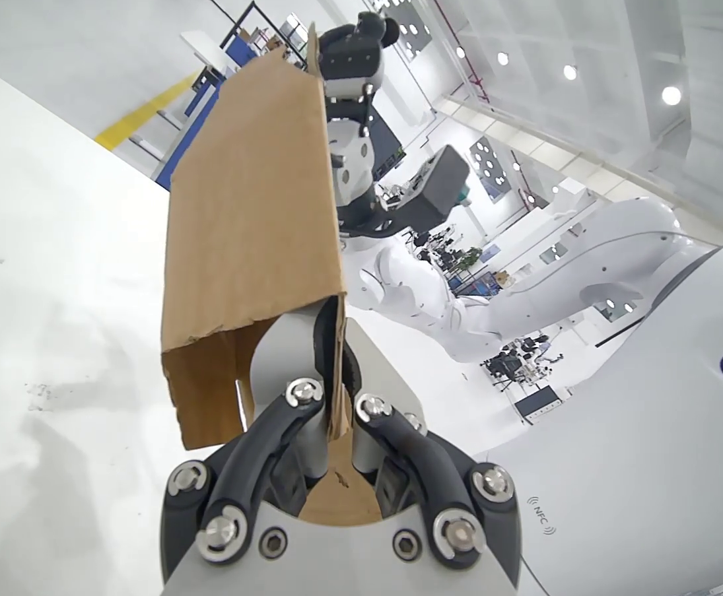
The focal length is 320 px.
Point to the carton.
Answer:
[250,211]

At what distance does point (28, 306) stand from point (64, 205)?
15.4 centimetres

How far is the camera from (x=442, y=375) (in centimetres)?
387.2

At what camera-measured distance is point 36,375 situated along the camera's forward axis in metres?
0.21

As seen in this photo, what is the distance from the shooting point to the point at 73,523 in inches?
6.80

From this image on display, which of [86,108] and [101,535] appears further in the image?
[86,108]

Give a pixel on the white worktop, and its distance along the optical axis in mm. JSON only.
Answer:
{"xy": [26, 232], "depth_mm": 271}

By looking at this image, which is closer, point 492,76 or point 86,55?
point 86,55

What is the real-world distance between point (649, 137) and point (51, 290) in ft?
23.46

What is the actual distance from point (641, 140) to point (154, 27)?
6979 millimetres

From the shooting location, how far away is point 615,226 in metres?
0.43

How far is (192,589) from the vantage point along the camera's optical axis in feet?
0.15

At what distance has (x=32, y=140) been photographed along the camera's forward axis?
34.5 centimetres

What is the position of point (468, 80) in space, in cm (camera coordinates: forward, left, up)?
(673.8, -216.6, 442.3)

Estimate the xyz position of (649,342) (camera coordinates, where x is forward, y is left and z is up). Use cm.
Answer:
(33.3, -30.1, -4.5)

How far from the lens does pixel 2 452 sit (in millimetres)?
166

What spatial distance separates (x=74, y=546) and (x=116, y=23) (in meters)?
4.10

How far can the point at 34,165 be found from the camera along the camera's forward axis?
12.86 inches

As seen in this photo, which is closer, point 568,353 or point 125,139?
point 125,139
